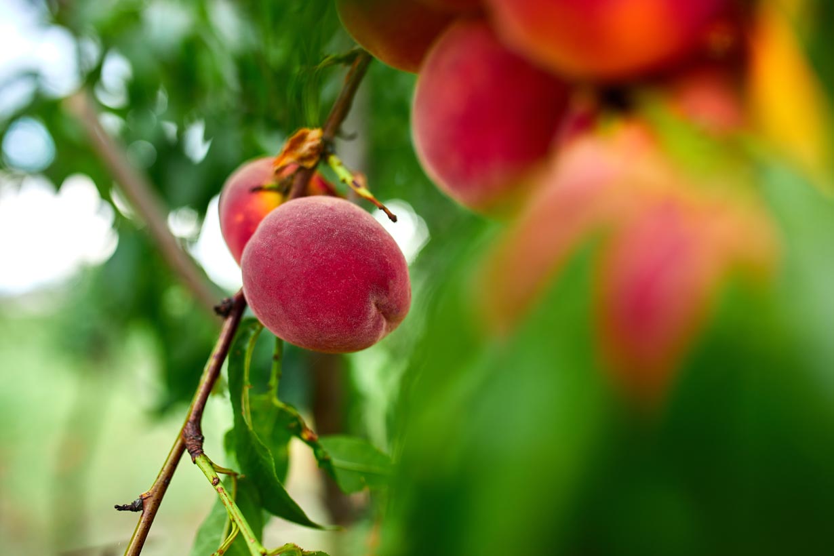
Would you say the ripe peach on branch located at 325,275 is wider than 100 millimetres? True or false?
False

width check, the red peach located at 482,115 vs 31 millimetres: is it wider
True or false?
True

